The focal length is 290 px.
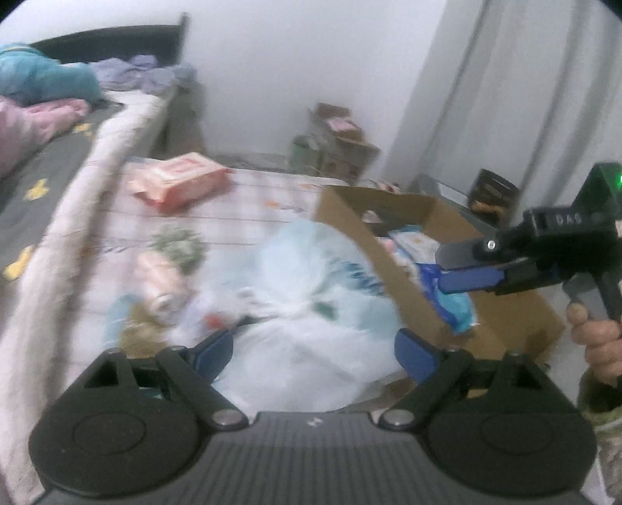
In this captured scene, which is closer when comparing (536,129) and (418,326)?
(418,326)

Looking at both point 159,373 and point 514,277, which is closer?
point 159,373

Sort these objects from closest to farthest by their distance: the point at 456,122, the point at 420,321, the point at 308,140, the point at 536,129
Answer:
the point at 420,321 → the point at 536,129 → the point at 456,122 → the point at 308,140

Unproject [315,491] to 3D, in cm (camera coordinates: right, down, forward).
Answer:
(0.0, 3.8, 3.7)

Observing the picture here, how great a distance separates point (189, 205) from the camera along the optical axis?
19.17 inches

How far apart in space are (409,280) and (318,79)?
185.8 centimetres

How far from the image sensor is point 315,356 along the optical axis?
0.232m

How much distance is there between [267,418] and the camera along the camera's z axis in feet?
0.189

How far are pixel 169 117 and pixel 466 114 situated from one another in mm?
1821

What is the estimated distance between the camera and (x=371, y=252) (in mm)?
334

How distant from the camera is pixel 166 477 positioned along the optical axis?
36mm

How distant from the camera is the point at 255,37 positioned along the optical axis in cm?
135.8

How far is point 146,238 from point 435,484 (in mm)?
460

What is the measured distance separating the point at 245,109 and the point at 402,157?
106.6 cm

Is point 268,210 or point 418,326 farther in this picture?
point 268,210

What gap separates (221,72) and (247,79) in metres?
0.180

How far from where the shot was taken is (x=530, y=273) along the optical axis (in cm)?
17.6

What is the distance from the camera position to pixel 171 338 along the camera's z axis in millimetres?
242

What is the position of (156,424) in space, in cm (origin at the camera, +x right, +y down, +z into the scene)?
(-3.5, 3.6, 5.0)

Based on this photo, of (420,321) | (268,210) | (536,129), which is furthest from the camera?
(536,129)

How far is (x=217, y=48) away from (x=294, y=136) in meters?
0.841

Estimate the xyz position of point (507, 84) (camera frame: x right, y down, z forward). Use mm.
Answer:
(1017, -950, 1052)

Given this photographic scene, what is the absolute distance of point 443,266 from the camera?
0.670ft
